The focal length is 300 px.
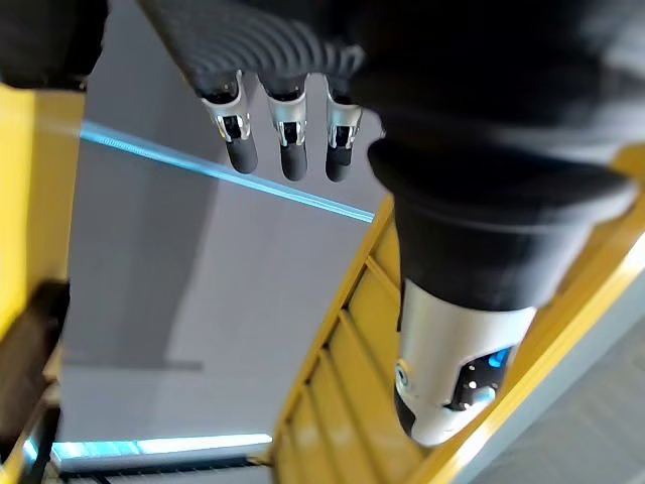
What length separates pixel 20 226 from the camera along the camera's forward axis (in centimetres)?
36.9

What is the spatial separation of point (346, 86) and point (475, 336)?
0.218ft

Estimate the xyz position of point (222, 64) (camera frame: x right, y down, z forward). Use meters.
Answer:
(-0.025, -0.043, 0.070)

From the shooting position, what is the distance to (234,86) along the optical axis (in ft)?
0.379

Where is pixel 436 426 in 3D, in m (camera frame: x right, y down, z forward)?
(0.032, 0.053, 0.091)

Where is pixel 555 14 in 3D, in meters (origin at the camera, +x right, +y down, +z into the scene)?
(0.028, -0.029, 0.037)

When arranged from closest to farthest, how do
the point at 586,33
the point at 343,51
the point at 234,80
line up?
the point at 586,33
the point at 343,51
the point at 234,80

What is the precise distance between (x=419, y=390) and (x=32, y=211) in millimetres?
525

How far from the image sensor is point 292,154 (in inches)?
6.15

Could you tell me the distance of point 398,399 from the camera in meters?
0.096

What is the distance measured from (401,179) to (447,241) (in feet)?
0.052

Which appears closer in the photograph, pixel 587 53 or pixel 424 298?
pixel 587 53

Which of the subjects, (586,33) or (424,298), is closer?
(586,33)

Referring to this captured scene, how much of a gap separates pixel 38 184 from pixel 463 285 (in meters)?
0.532

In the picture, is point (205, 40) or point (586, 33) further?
point (205, 40)

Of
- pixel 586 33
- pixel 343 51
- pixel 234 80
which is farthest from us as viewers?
pixel 234 80

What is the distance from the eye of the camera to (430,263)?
6.7 centimetres

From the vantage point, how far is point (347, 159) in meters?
0.148

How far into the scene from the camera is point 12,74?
13.3 centimetres

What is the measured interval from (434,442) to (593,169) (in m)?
0.098

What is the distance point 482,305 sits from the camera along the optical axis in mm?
65

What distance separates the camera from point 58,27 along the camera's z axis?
0.121m

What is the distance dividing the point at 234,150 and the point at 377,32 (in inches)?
4.96
